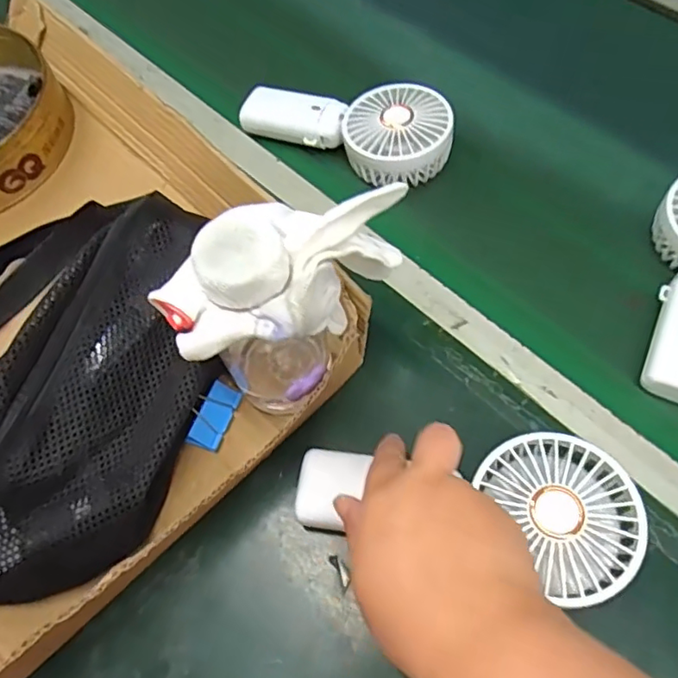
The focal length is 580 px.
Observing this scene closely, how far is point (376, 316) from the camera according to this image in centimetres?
40.3

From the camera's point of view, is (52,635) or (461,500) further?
(52,635)

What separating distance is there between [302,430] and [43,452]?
151mm

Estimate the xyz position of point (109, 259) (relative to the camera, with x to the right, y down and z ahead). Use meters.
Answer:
(-0.143, -0.050, 0.361)

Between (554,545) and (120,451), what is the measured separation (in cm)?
24.6

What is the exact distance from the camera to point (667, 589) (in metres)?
0.322

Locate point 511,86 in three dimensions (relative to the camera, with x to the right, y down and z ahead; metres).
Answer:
(0.168, -0.247, 0.565)

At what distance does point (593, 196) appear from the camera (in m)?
0.474

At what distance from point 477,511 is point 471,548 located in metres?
0.021

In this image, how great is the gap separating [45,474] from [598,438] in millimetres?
332

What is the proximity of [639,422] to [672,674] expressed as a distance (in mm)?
149

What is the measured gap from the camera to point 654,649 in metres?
0.311

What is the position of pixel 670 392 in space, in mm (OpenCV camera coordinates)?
(212, 35, 370)

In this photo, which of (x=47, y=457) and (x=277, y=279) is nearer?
(x=277, y=279)

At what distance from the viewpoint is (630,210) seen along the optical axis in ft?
1.504

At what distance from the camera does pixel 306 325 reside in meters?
0.272

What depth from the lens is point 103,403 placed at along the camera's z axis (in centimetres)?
34.5

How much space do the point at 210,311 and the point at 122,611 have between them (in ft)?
0.636

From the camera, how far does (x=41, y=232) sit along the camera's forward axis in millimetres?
446

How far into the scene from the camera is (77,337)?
1.149 ft

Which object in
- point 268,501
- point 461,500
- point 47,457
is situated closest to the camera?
point 461,500

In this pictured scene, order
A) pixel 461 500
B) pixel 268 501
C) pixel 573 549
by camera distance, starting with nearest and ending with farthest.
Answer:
1. pixel 461 500
2. pixel 573 549
3. pixel 268 501
